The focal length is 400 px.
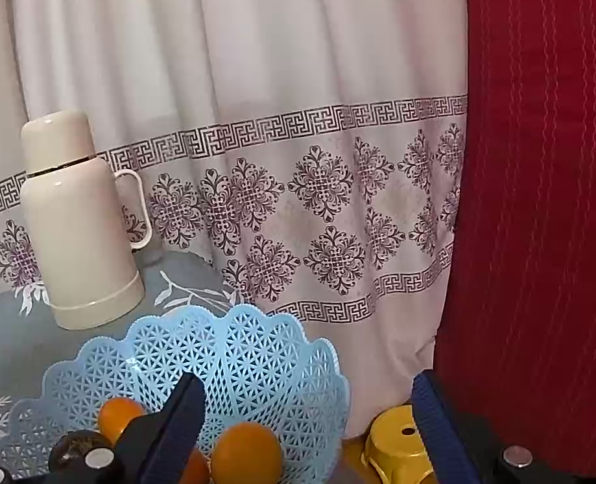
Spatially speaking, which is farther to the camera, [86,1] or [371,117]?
[371,117]

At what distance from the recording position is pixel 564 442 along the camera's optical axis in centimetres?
67.4

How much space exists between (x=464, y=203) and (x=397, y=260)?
25.9 centimetres

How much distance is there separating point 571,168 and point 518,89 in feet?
0.77

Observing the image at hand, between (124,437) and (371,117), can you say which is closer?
(124,437)

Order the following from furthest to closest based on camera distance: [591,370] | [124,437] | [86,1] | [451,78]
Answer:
[451,78] → [591,370] → [86,1] → [124,437]

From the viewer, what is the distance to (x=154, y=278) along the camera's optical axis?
0.51 metres

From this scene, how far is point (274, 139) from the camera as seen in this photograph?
2.476ft

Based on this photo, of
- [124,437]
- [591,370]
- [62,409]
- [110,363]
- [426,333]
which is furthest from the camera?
[426,333]

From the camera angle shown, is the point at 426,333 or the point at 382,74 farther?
the point at 426,333

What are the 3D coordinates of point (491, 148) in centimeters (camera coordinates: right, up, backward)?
(47.2, 23.9, -88.2)

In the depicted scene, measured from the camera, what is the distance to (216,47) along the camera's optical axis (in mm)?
666

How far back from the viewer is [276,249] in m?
0.82

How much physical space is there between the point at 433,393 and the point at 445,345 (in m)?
1.05

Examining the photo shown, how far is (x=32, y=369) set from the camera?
325 mm

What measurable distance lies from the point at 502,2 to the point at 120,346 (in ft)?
3.48

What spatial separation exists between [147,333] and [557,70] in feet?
2.93

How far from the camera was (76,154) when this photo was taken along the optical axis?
0.39 m

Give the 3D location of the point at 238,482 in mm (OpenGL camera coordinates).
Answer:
(-30, -117, -168)

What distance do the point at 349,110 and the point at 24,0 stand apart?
0.67m

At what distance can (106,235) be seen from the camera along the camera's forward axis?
1.367 feet

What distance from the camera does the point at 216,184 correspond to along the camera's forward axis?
644 millimetres

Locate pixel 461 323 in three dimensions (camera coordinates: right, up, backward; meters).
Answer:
(0.440, -0.215, -0.997)
